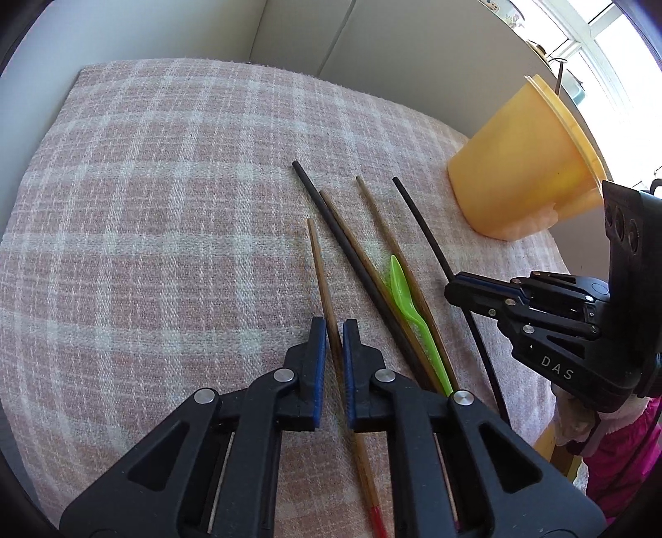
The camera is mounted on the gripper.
Question: Please report the distance between the lens and the outermost brown wooden chopstick at (x=321, y=269). [inches]
Answer: 4.4 in

Question: Please report the distance between the lens and the pink plaid cloth at (x=166, y=232). [inches]
Answer: 3.5 in

Question: Please report the distance between the lens and point (x=468, y=363). [inches]
Answer: 5.3 in

Question: Please report the distance between the lens and point (x=391, y=308). [inches]
Answer: 4.7 in

